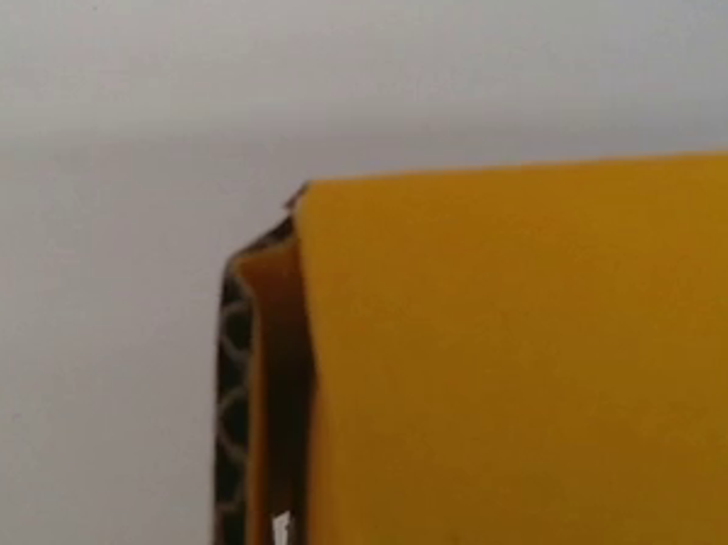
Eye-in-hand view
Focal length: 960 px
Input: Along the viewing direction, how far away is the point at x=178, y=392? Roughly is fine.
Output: It's about 24 centimeters away.
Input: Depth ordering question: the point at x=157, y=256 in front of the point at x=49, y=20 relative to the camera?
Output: yes
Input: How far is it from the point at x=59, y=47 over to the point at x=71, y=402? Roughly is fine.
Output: 12 centimeters or so.
